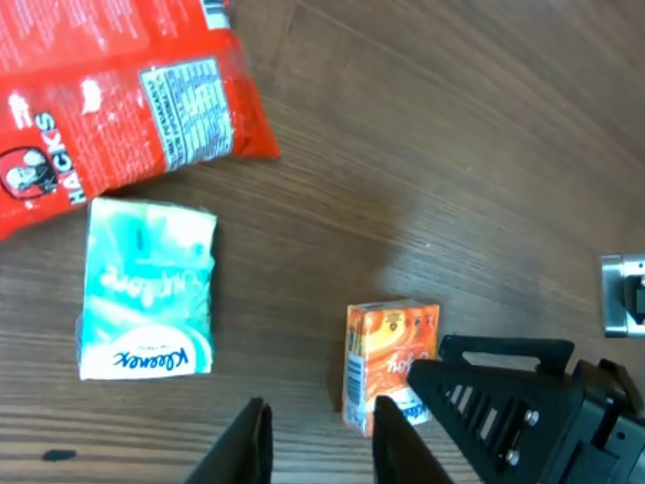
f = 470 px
> Would pushing the packet at 394,328 to the right, as seen from the camera, move it toward the Kleenex pack?
no
> If a tape measure were stretched from the Kleenex pack to the packet at 394,328, which way would it unroll in the image, right or left?
right
